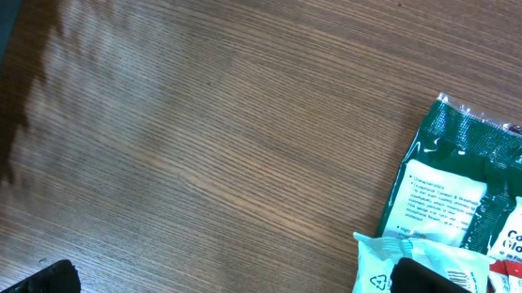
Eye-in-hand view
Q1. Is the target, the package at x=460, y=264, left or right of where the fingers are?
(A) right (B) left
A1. A

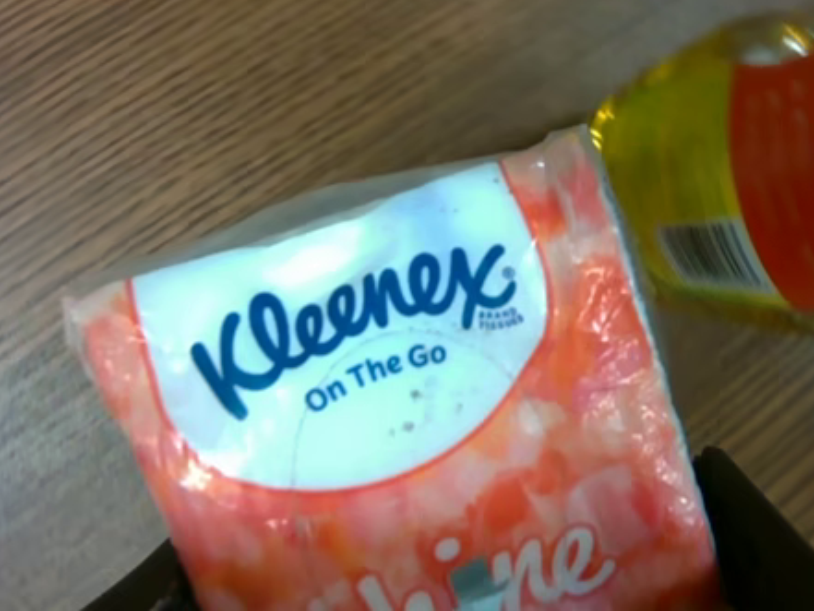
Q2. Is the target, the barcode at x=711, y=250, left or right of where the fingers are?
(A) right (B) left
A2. A

